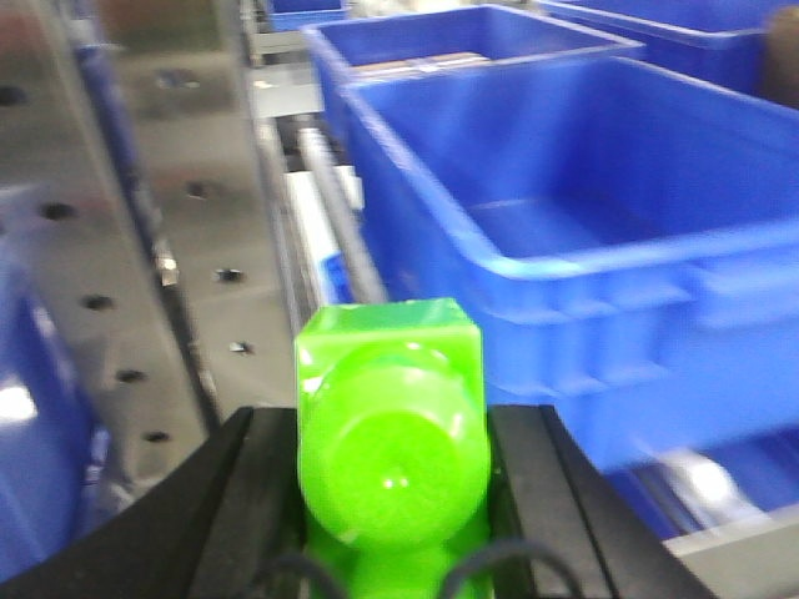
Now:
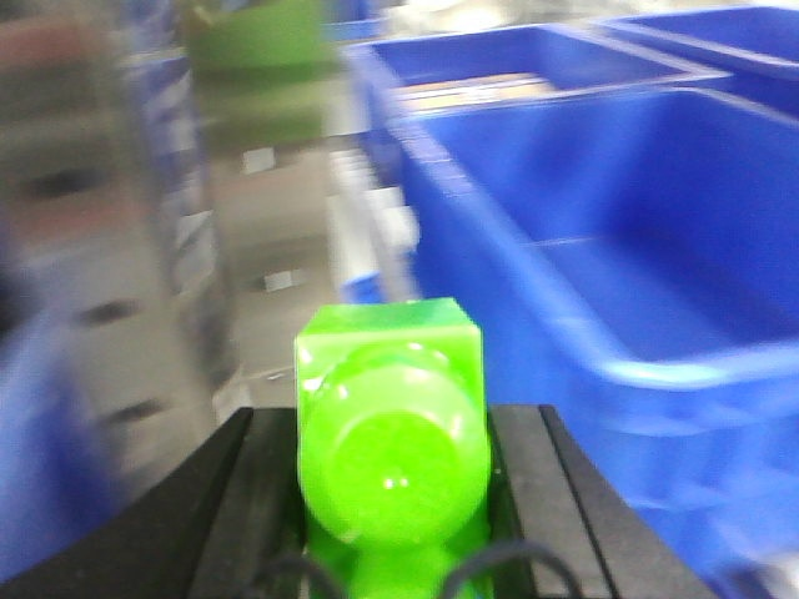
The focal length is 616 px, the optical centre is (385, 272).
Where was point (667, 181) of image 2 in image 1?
[595, 144]
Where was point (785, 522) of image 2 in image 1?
[666, 412]
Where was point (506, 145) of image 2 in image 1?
[444, 112]
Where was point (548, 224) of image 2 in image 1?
[487, 187]
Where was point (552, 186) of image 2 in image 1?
[489, 151]
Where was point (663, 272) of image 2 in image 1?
[591, 227]
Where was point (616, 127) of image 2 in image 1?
[545, 94]
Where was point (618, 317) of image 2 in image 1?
hidden
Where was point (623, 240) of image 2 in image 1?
[557, 201]
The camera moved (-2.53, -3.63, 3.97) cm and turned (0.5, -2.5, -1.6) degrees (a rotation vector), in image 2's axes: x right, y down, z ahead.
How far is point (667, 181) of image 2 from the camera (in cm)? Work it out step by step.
Match in image 1: (595, 144)
Lens distortion: small
With the camera's turn undone = (595, 144) rotated by (-0.5, 2.5, 1.6) degrees = (629, 154)
Parallax in x = 629 - 667 = -38 px
Pixels from centre = 629 - 385 = 244 px
Depth = (focal length · move right - pixels from centre · move ahead) / parallax = (616 · (-2.53) - 244 · 3.97) / (-38) = (-1558.48 - 968.68) / (-38) = -2527.16 / (-38) = 66.5 cm
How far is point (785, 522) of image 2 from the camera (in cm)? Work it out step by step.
Match in image 1: (666, 412)
Lens distortion: small
With the camera's turn undone = (666, 412) rotated by (-0.5, 2.5, 1.6) degrees = (696, 429)
Parallax in y = 429 - 522 = -93 px
Pixels from centre = 429 - 272 = 157 px
Depth = (focal length · move down - pixels from centre · move ahead) / parallax = (616 · (-3.63) - 157 · 3.97) / (-93) = (-2236.08 - 623.29) / (-93) = -2859.37 / (-93) = 30.7 cm
